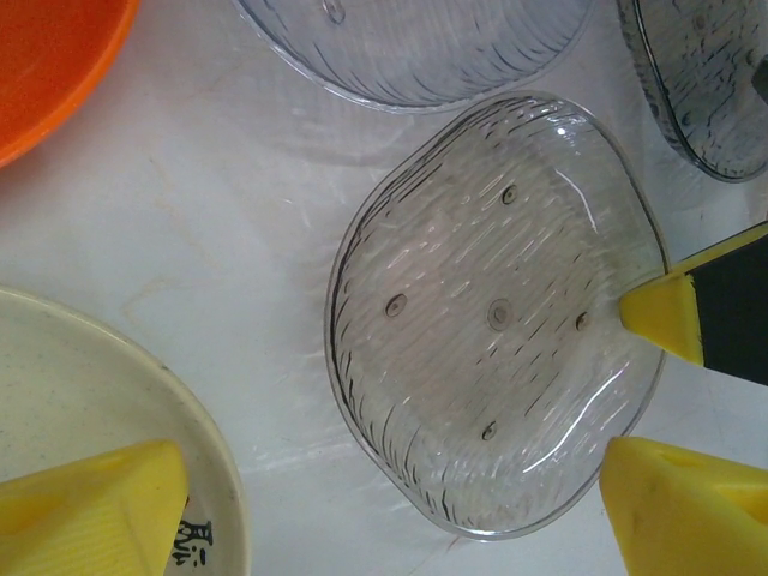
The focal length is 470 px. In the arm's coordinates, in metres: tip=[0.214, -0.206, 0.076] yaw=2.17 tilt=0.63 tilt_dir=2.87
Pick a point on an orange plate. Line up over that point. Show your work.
Orange plate: at (60, 45)
Where the gripper would land: (297, 391)
Error right in the image ≈ -0.056 m
Error up in the image ≈ 0.089 m
Image right, in the arm's axes = (cos(yaw), sin(yaw)) = (cos(2.17), sin(2.17)) = (-0.564, 0.826)
Image up, in the arm's axes = (-sin(yaw), cos(yaw)) = (-0.826, -0.564)
Move = error right × image right + error up × image up = -0.056 × (-0.564, 0.826) + 0.089 × (-0.826, -0.564) = (-0.042, -0.096) m
Target = tip + move = (0.214, -0.206) + (-0.042, -0.096) = (0.172, -0.302) m
Distance to move = √((-0.042)² + (-0.096)²) = 0.105 m
Lined up before moving (within 0.02 m)? 0.105 ≥ 0.02, so no
